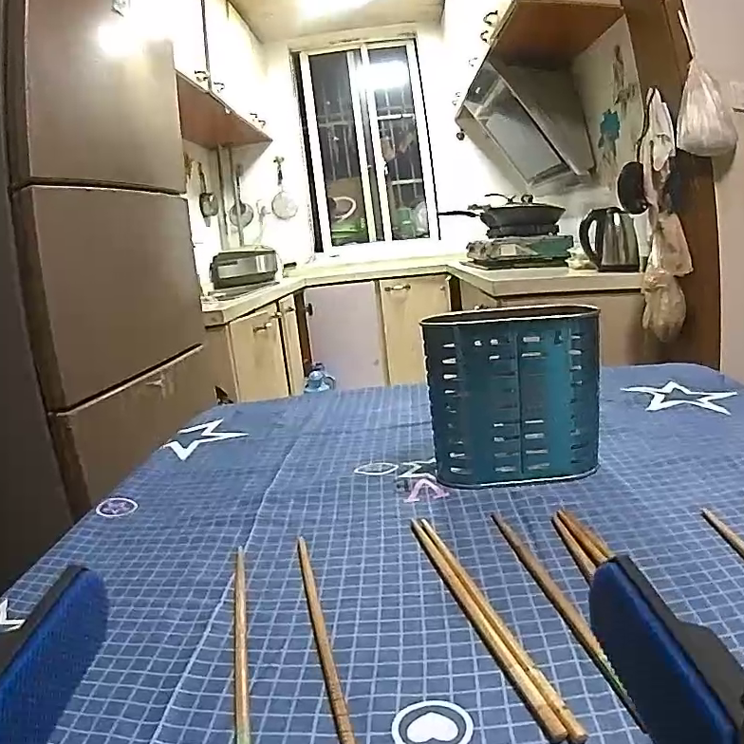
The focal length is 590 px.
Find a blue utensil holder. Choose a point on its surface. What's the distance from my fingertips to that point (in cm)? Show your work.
Where the fingertips would meet: pixel (349, 562), depth ≈ 13.1 cm
Blue utensil holder: pixel (512, 379), depth ≈ 45.2 cm
Forward = object depth - fingertip depth = 45.2 - 13.1 = 32.1 cm
Right of the fingertips ≈ 13.0 cm
Down from the fingertips ≈ -6.0 cm
Straight-line distance = √(forward² + right² + down²) = √(32.1² + 13.0² + (-6.0)²) = 35.1 cm
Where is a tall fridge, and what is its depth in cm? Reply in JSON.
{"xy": [48, 302], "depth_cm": 76.4}
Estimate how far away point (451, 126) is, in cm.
321.6
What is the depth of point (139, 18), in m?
0.95
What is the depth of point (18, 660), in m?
0.08
